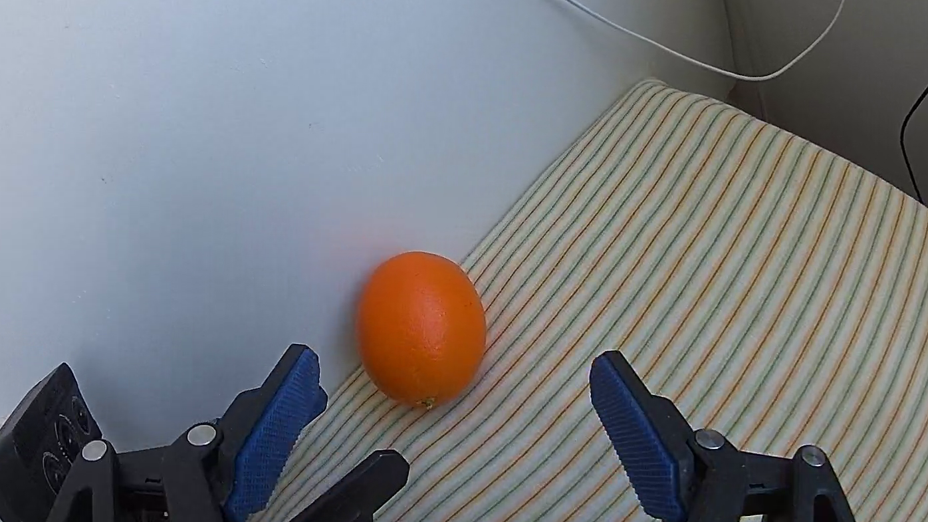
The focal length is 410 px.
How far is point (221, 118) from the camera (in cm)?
14.1
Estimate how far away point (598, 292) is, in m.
0.17
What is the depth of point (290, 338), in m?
0.21
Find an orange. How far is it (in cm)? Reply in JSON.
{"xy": [423, 328], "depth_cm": 16.8}
